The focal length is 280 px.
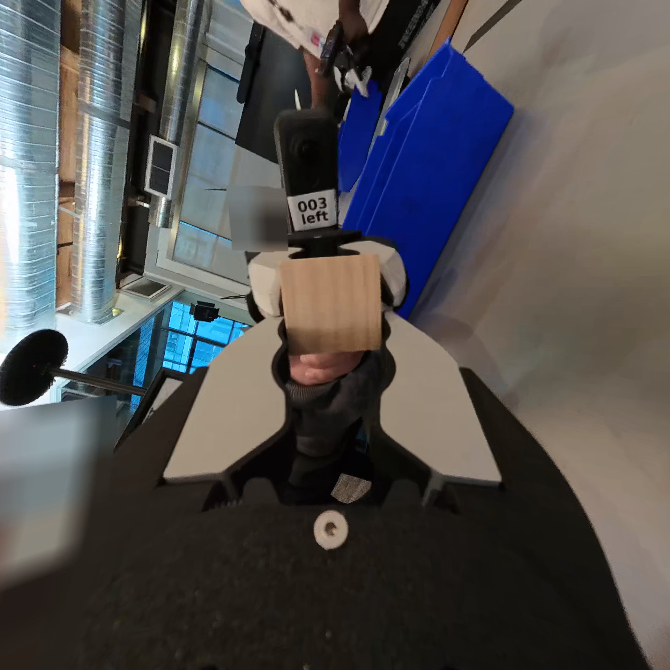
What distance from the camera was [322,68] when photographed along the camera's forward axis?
0.78 metres

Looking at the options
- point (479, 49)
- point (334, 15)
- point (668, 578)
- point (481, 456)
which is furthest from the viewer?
point (334, 15)

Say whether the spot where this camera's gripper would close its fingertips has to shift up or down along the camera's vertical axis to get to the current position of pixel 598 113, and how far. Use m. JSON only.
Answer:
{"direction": "up", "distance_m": 0.155}

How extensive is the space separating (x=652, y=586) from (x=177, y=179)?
521.2 cm

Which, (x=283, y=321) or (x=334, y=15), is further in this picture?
(x=334, y=15)

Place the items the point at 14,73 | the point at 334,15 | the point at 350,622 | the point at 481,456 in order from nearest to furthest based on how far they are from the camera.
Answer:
the point at 350,622 → the point at 481,456 → the point at 334,15 → the point at 14,73

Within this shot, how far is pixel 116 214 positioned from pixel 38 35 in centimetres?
145.8

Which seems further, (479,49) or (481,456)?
(479,49)

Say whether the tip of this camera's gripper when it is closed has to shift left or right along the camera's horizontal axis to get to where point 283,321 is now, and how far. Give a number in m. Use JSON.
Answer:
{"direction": "left", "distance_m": 0.021}

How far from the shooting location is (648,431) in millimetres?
132

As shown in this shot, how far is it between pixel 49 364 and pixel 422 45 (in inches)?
82.78

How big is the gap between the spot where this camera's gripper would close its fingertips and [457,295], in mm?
207

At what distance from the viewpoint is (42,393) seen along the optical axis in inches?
59.30

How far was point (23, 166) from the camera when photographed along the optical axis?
2025mm

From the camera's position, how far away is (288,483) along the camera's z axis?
17.83 inches

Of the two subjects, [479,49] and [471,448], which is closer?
[471,448]

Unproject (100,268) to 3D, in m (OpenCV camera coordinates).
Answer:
(-2.624, -0.744, 3.148)

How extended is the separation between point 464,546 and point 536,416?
175 mm

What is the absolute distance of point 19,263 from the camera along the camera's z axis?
226.1 centimetres

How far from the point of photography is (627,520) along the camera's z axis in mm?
129

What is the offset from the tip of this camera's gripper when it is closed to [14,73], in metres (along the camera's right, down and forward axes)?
(-2.054, -1.663, 1.657)

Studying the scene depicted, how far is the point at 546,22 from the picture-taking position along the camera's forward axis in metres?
0.31

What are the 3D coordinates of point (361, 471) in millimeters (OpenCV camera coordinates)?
(55, 280, 576)

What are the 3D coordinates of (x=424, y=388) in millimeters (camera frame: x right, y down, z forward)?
(27, 16, 84)

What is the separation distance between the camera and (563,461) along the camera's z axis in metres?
0.16

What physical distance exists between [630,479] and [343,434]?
37.8 cm

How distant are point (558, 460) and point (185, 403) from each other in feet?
0.65
